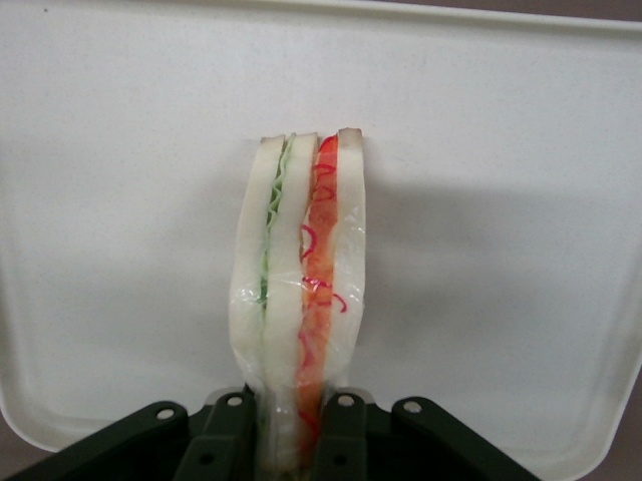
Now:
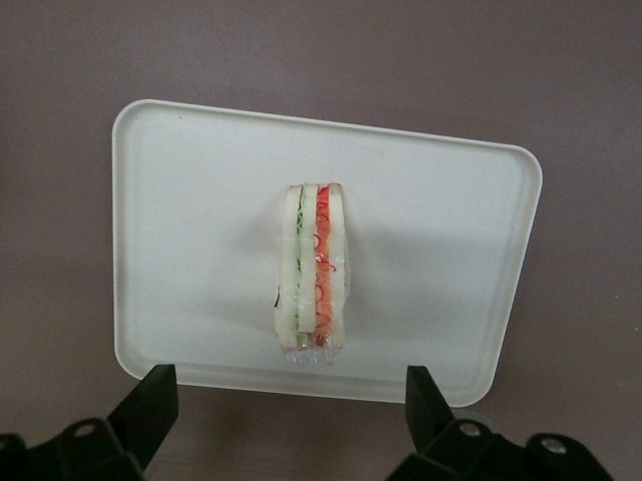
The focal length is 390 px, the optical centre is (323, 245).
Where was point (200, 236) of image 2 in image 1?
[113, 228]
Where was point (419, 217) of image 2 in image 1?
[491, 181]
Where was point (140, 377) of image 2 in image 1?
[53, 447]
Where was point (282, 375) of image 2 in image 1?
hidden
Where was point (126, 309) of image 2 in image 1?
[15, 345]
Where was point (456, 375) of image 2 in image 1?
[545, 433]
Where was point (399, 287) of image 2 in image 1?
[454, 300]
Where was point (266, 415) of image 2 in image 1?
out of view
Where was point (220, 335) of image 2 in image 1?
[166, 380]
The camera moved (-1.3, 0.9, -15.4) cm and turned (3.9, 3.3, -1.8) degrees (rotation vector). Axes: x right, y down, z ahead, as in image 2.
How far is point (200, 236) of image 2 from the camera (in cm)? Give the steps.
Match in image 1: (113, 228)
Lens distortion: small
Without the rotation = (113, 228) rotated by (-3.9, -3.3, 1.8) degrees = (84, 247)
Shift in x = 84 - 200 = -116 px
Pixels from centre = 84 - 323 = -239 px
Depth = (focal length · move right - pixels from centre · move ahead) / shift = (390 · (-1.3) - (-239) · (-15.4)) / (-116) = (-507 - 3680.6) / (-116) = -4187.6 / (-116) = 36.1 cm
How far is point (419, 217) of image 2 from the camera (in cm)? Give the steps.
Match in image 1: (491, 181)
Lens distortion: small
Without the rotation = (491, 181) rotated by (-3.9, -3.3, 1.8) degrees = (465, 214)
Shift in x = 465 - 419 = 46 px
Pixels from centre = 465 - 323 = 142 px
Depth = (focal length · move right - pixels from centre · move ahead) / shift = (390 · (-1.3) - 142 · (-15.4)) / 46 = (-507 - (-2186.8)) / 46 = 1679.8 / 46 = 36.5 cm
